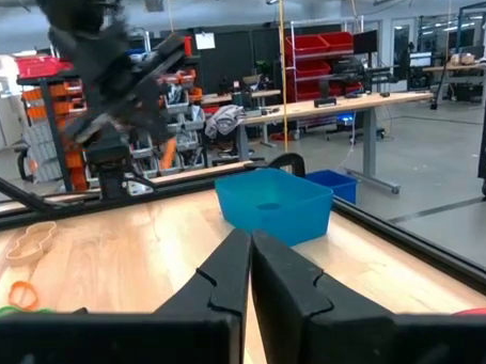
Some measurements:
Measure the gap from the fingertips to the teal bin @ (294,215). Roughly 38.8cm.
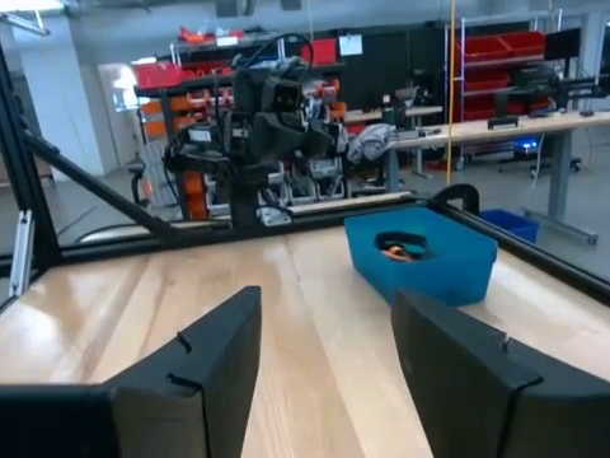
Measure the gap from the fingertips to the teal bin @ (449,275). Roughly 36.8cm.
